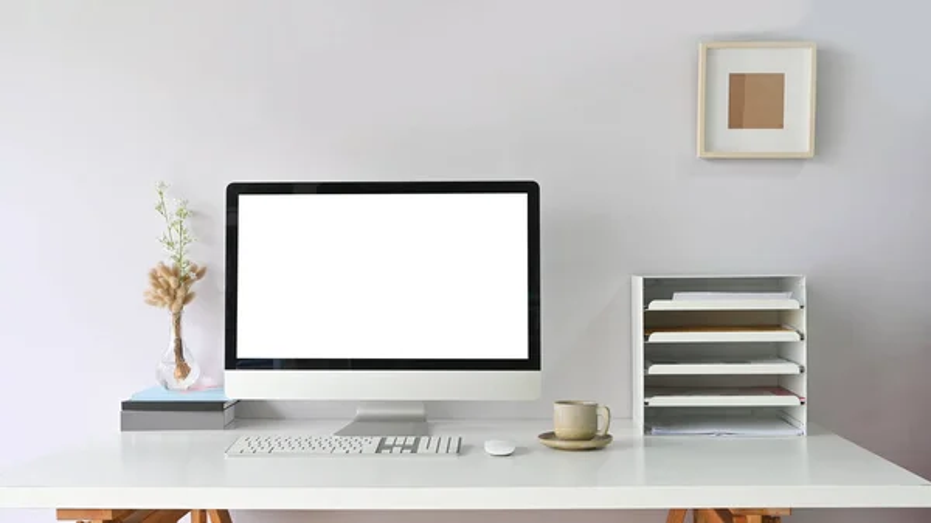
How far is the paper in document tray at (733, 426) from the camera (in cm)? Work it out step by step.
Edge pixels: (644, 426), (802, 428)
True size ≈ 34.3 cm
Size in the image = √((802 - 644)² + (428 - 426)²) = 158 px
Focal length ≈ 960 px
Distance = focal length × true size / size in the image = 960 × 34.3 / 158 = 208.4 cm
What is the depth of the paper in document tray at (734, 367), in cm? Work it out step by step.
Edge pixels: (646, 367), (802, 367)
True size ≈ 33.8 cm
Size in the image = 802 - 646 = 156 px
Distance = focal length × true size / size in the image = 960 × 33.8 / 156 = 208.0 cm
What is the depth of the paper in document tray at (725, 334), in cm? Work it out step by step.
Edge pixels: (645, 333), (802, 334)
True size ≈ 34.1 cm
Size in the image = √((802 - 645)² + (334 - 333)²) = 157 px
Distance = focal length × true size / size in the image = 960 × 34.1 / 157 = 208.5 cm
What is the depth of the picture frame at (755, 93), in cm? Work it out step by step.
Edge pixels: (696, 100), (816, 100)
True size ≈ 28.3 cm
Size in the image = 816 - 696 = 120 px
Distance = focal length × true size / size in the image = 960 × 28.3 / 120 = 226.4 cm
